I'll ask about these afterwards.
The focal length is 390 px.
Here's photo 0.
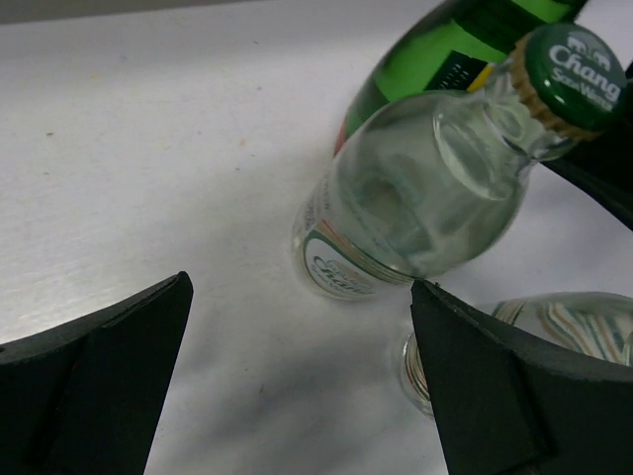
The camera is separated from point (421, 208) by twelve centimetres.
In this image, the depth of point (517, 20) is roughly thirteen centimetres.
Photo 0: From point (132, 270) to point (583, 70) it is twenty centimetres.
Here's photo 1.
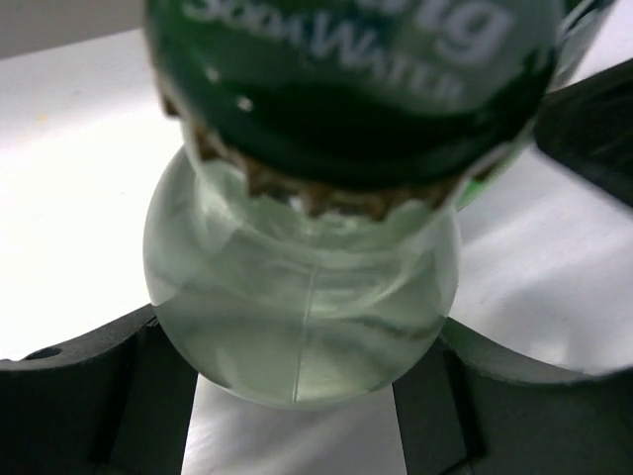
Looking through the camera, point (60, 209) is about eighteen centimetres away.
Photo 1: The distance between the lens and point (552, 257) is twenty-one centimetres.
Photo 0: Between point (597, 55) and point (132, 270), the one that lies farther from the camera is point (132, 270).
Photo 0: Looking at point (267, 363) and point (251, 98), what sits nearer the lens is point (267, 363).
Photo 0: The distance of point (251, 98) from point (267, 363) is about sixteen centimetres.
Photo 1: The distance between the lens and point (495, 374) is six centimetres.
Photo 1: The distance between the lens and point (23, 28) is twenty-one centimetres.
